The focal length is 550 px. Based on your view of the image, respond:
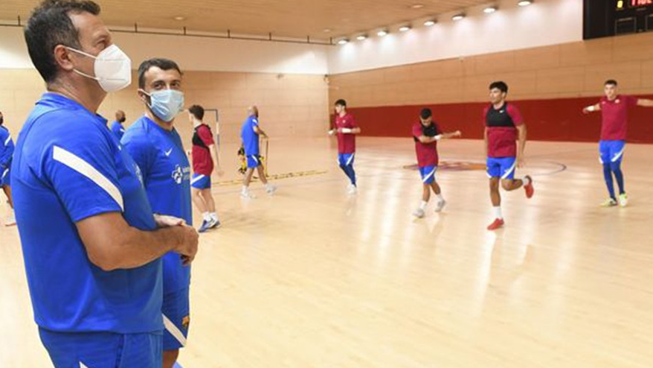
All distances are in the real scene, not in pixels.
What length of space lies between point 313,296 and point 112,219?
368cm

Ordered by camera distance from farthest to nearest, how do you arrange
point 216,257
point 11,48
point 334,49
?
1. point 334,49
2. point 11,48
3. point 216,257

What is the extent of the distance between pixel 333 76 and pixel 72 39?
103ft

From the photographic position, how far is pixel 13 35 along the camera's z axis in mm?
22672

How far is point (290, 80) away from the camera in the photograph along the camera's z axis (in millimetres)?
31388

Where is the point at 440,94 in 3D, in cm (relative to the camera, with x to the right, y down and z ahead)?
(538, -422, 2583)

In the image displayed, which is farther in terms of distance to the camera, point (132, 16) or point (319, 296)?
point (132, 16)

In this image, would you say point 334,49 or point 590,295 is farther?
point 334,49

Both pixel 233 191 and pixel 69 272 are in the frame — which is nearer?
pixel 69 272

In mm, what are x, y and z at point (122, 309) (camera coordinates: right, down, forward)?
(-599, 367, 1602)

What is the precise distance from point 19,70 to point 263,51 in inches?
474

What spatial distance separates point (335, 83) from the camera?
32387 mm

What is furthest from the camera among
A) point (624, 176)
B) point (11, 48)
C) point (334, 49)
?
point (334, 49)

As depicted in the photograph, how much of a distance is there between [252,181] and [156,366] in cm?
1204

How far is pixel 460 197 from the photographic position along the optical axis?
10.2 metres

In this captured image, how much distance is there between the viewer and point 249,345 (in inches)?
157

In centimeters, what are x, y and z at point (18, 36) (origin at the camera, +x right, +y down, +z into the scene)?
(-1283, -613, 2278)

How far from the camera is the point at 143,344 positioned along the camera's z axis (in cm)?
167

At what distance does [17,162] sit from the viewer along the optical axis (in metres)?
1.53

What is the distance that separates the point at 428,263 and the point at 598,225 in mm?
3013

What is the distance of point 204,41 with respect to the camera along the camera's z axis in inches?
1103

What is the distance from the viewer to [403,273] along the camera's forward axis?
566 cm

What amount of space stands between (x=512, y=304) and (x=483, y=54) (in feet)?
68.5
